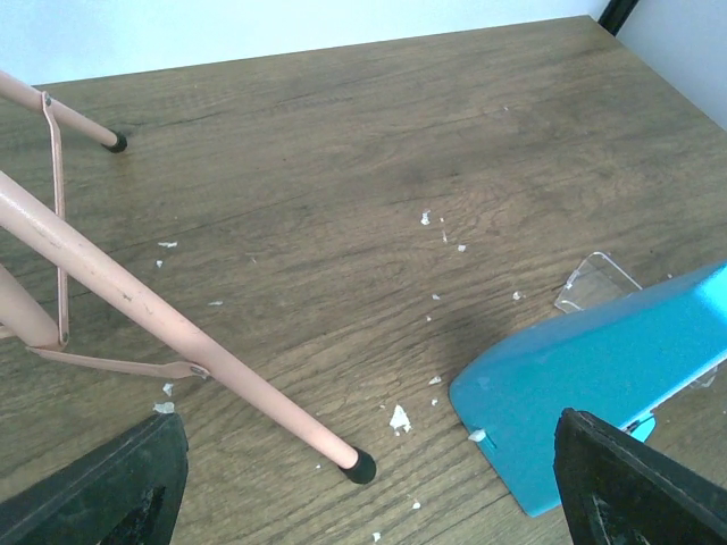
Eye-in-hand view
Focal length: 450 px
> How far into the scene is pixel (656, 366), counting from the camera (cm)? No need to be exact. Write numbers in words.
Twenty centimetres
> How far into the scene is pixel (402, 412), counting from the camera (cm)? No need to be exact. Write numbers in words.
Thirty-three centimetres
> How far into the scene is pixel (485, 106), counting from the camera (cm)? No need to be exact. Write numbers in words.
Fifty-five centimetres
